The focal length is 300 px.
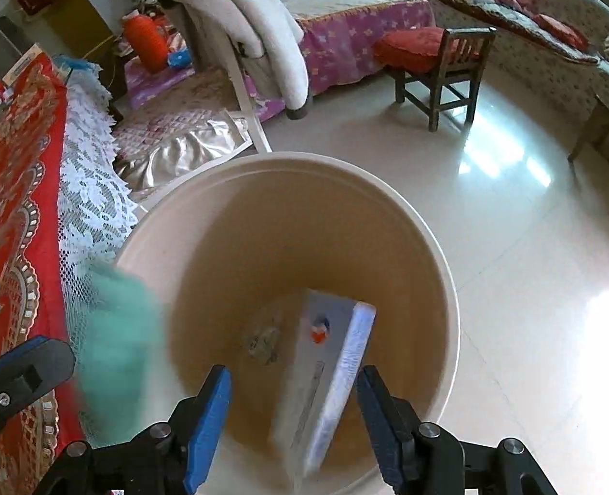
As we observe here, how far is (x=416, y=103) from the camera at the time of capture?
1.134 m

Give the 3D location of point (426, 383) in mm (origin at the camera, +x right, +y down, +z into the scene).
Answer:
(71, 75, 148)

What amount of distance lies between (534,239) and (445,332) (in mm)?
1047

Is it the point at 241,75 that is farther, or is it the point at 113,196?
the point at 241,75

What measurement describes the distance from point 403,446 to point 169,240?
0.249 metres

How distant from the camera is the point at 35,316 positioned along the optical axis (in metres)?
0.170

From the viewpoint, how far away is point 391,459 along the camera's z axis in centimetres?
6.3

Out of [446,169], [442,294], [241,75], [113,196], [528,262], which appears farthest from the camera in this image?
[446,169]

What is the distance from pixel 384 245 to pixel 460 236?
84.1cm

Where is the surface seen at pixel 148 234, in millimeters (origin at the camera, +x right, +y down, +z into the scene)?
(-133, -15, 233)

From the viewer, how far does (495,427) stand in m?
0.608

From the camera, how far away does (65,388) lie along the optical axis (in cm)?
15.0

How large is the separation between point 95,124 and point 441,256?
0.755 metres

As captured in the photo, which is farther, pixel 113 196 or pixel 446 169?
pixel 446 169

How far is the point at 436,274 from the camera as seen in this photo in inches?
6.50

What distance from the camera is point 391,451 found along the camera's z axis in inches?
2.54

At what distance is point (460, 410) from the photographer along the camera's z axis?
663mm

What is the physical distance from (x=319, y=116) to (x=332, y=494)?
1.371 meters

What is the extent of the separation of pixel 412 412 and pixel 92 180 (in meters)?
0.520

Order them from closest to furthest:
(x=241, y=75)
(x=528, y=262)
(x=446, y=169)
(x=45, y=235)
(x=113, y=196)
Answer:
(x=45, y=235), (x=113, y=196), (x=241, y=75), (x=528, y=262), (x=446, y=169)

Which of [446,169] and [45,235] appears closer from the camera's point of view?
[45,235]

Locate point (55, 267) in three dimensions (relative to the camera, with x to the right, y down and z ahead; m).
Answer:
(-0.241, 0.007, 0.215)

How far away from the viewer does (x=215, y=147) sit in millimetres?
704
